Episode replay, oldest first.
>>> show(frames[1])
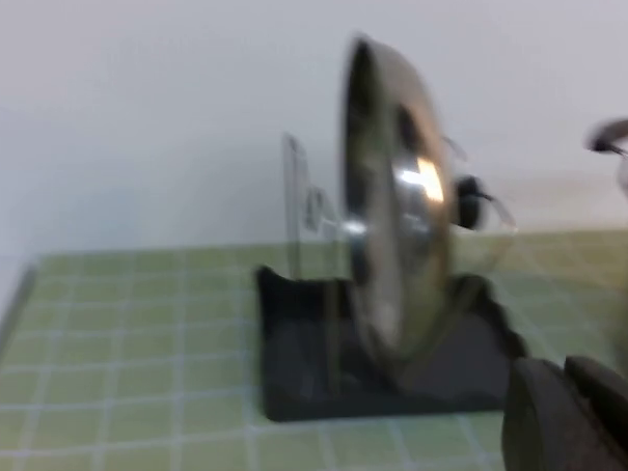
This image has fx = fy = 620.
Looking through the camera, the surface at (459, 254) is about 0.655 meters away.
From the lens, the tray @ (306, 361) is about 0.510 meters away.
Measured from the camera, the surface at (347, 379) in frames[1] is 0.490 meters away.
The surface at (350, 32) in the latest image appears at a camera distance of 0.562 meters.
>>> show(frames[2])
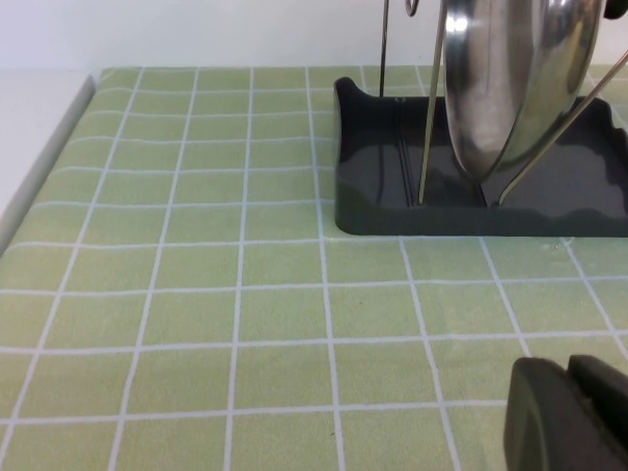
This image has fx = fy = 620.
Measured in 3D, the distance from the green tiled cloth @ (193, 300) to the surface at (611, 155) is 0.328 meters.
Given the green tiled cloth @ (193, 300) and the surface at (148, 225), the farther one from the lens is the surface at (148, 225).
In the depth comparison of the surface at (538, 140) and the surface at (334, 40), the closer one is the surface at (538, 140).
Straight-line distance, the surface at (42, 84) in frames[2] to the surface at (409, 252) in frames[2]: 0.399 meters.
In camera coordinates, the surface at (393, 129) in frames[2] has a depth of 0.515 meters.
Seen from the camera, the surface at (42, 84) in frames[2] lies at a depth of 0.588 meters.
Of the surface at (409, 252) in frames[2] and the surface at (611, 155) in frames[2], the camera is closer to the surface at (409, 252) in frames[2].
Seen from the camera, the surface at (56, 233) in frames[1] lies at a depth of 0.645 meters.
